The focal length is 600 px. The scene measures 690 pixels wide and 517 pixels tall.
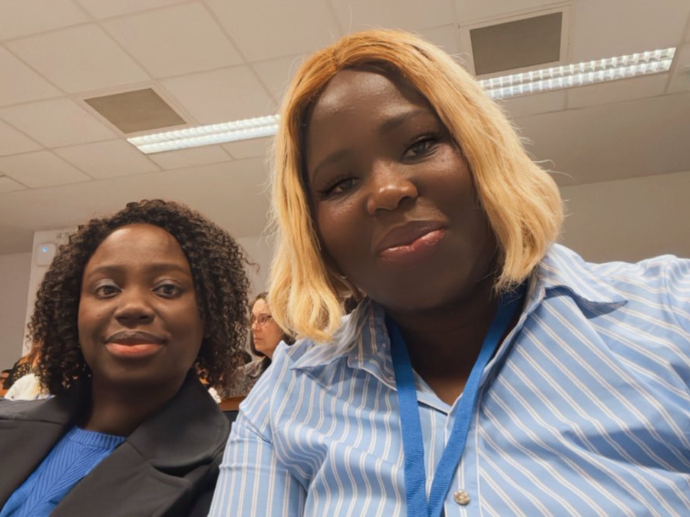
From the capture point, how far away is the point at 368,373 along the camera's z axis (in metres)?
0.85

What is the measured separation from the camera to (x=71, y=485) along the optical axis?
115cm

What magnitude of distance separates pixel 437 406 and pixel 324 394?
17 cm

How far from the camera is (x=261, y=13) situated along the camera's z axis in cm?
334

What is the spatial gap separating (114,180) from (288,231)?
5105 mm

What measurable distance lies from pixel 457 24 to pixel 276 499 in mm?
3267

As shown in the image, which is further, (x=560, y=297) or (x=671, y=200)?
(x=671, y=200)

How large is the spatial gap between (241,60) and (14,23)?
1.29 meters

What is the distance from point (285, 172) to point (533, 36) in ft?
10.6

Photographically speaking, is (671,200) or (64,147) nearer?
(64,147)

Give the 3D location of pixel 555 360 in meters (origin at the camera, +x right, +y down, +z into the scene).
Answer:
(0.25, 0.12, 0.72)

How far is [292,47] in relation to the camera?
366 centimetres

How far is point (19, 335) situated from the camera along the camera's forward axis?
7.98 m

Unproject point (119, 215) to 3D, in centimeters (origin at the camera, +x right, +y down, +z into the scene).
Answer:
(-54, -10, 141)

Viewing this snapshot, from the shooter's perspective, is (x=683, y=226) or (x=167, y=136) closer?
(x=167, y=136)

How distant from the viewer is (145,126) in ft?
15.0

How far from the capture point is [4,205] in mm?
6196

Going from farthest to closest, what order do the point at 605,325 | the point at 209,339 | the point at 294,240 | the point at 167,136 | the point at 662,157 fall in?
the point at 662,157 → the point at 167,136 → the point at 209,339 → the point at 294,240 → the point at 605,325

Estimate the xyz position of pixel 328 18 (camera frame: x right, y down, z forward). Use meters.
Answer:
(-0.10, -1.37, 3.42)

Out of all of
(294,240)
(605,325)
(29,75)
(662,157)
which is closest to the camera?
(605,325)

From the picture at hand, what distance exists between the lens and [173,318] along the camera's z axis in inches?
48.6

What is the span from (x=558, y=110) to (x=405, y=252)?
4.39 meters

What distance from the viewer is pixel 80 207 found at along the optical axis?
20.6 ft
